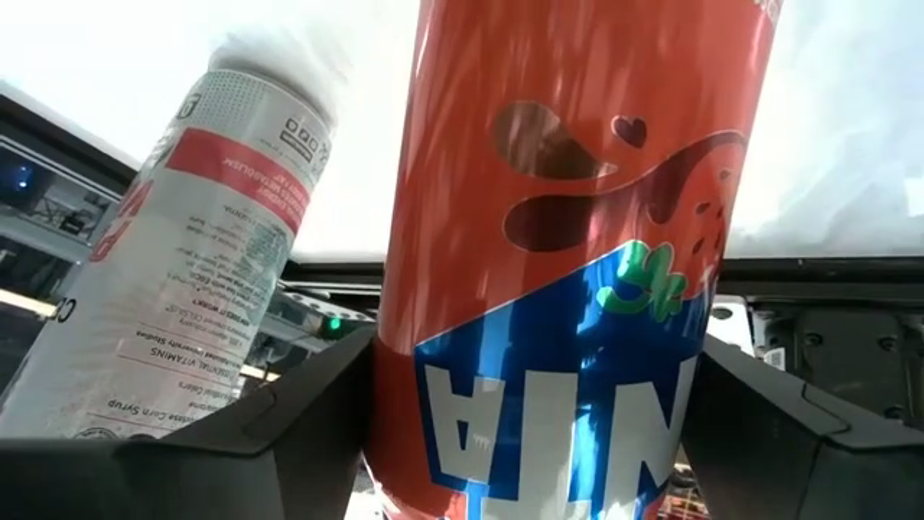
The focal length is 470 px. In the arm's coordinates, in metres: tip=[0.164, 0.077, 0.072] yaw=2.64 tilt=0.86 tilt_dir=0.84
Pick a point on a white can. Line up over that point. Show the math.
White can: pixel (204, 246)
Where the gripper would land: (573, 67)
Offset right in the image ≈ -0.101 m
Offset up in the image ≈ -0.027 m
Image right, in the arm's axes = (cos(yaw), sin(yaw)) = (cos(2.64), sin(2.64)) = (-0.877, 0.481)
Image up, in the arm's axes = (-sin(yaw), cos(yaw)) = (-0.481, -0.877)
Move = offset right × image right + offset up × image up = -0.101 × (-0.877, 0.481) + (-0.027) × (-0.481, -0.877) = (0.102, -0.025) m
New position = tip + move = (0.164, 0.077) + (0.102, -0.025) = (0.266, 0.052) m
Length of the move = √(0.102² + (-0.025)²) = 0.105 m
Already lined up (within 0.02 m)? 0.105 ≥ 0.02, so no
